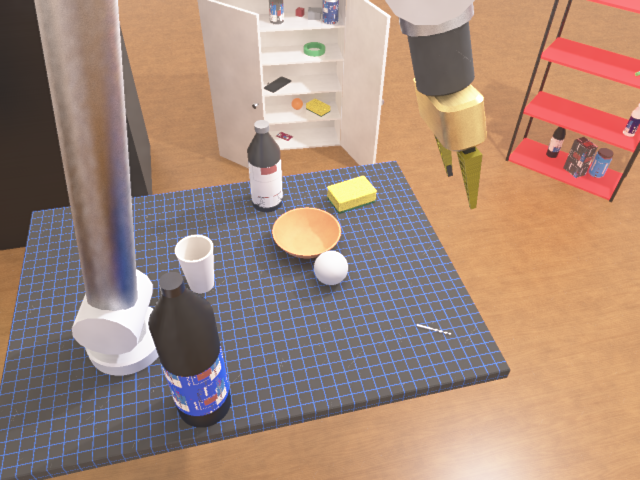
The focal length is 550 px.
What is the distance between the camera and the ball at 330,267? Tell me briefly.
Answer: Depth: 1053 millimetres.
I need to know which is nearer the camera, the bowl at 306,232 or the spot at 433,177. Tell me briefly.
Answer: The bowl at 306,232 is closer.
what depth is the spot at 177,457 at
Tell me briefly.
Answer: About 1808 millimetres from the camera.
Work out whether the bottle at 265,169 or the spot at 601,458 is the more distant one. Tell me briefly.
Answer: the spot at 601,458
